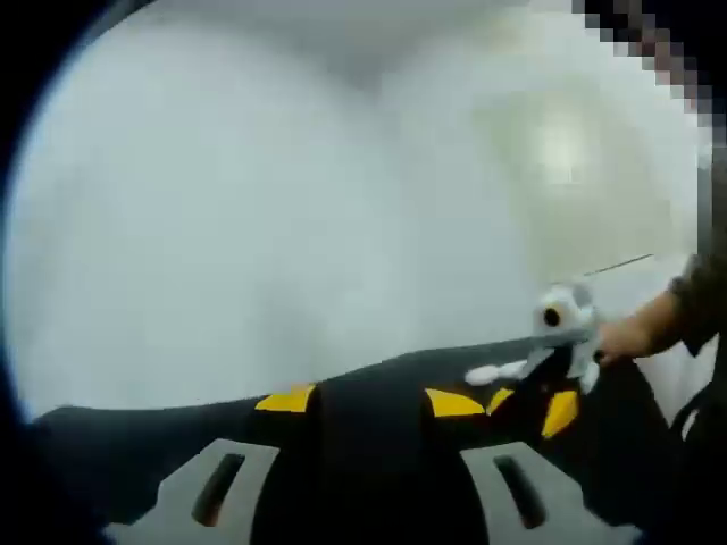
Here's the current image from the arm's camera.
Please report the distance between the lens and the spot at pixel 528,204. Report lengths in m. Estimated at 0.636 metres.
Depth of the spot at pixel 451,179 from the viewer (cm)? I'd say 82.4 centimetres.
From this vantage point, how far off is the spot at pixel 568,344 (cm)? The spot at pixel 568,344 sits about 21.5 centimetres away.
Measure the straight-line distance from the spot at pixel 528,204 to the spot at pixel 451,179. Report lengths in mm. I'd say 312 millimetres.
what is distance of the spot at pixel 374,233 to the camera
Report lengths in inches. 34.9 inches from the camera.
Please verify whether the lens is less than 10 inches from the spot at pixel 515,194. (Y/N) N.
